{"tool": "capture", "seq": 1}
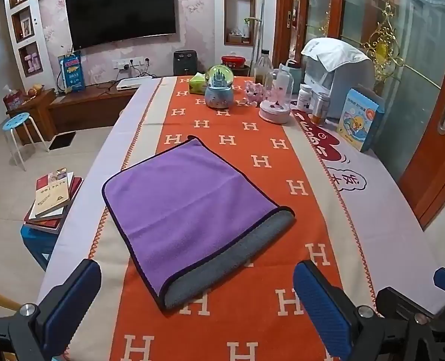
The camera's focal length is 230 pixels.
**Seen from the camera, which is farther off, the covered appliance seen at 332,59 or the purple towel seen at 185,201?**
the covered appliance

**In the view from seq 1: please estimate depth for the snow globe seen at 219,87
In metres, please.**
0.746m

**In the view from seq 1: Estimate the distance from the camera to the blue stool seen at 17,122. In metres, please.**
1.386m

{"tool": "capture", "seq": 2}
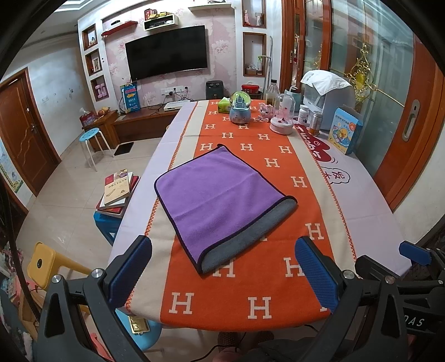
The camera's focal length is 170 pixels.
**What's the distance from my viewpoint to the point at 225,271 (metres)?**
0.321m

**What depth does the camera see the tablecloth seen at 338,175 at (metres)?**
0.508m

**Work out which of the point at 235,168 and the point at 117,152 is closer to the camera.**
the point at 235,168

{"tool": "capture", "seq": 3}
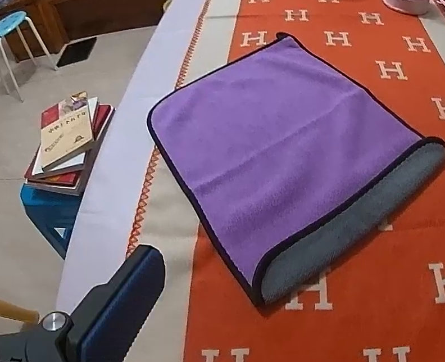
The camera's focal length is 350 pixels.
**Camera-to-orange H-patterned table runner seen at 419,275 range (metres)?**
0.301m

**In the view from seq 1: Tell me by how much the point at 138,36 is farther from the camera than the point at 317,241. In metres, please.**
1.414m

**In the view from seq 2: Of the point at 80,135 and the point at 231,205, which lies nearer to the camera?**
the point at 231,205

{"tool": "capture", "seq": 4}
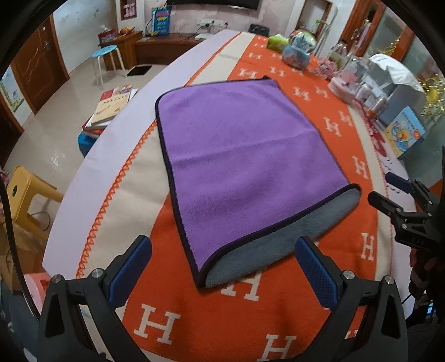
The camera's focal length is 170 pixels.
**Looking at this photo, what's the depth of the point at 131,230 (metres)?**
0.180m

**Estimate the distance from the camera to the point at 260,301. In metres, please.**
0.164m

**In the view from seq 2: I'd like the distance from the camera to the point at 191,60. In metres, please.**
1.713m

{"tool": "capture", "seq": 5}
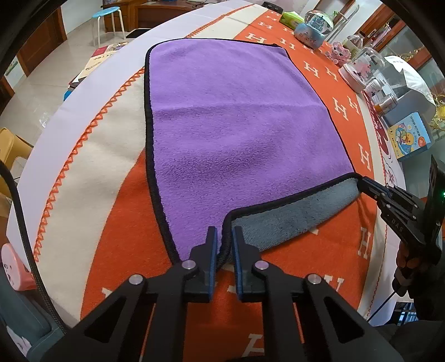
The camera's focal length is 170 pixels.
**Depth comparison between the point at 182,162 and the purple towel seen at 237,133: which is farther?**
the purple towel seen at 237,133

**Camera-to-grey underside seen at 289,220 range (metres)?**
0.157m

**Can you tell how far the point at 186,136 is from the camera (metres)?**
0.159m

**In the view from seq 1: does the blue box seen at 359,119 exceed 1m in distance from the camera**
no

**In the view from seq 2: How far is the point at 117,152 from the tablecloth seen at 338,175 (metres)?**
2.497m

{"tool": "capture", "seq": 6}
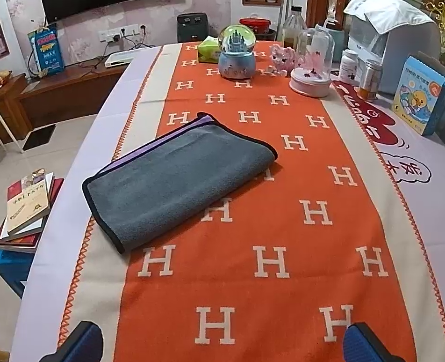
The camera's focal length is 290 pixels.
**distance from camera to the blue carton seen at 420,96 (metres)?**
0.574m

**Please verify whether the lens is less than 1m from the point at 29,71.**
no

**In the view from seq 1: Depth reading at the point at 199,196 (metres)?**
0.469m

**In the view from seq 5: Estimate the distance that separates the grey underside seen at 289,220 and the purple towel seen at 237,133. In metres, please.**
0.103m

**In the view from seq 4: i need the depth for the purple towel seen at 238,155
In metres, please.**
0.238m

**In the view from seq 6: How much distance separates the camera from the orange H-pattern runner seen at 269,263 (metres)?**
0.358m

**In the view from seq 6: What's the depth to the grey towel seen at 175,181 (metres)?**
0.456m

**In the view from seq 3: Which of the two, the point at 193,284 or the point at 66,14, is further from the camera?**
the point at 66,14

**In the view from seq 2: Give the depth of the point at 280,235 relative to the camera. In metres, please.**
0.373m

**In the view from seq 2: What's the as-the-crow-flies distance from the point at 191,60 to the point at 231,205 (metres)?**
2.146m

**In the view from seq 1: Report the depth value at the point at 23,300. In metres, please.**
0.807m

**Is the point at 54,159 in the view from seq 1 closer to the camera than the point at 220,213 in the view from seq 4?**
no

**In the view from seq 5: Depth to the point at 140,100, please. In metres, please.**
0.163m

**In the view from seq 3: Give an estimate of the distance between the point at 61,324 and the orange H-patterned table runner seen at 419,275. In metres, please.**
0.333m

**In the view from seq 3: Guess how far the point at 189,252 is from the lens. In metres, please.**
0.369m

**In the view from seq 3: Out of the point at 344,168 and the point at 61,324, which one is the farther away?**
the point at 344,168

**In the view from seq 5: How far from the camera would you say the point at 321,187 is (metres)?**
0.178m

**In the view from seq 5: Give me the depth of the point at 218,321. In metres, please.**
0.126m

